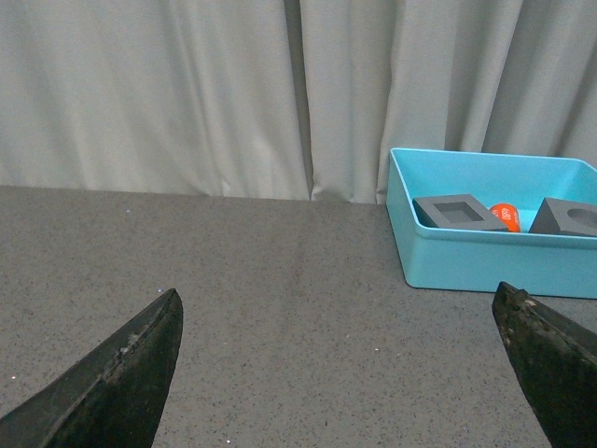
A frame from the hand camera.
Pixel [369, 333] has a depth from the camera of 42.7 cm.
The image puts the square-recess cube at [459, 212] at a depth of 50.8 cm.
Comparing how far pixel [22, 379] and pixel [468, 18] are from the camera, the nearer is pixel [22, 379].
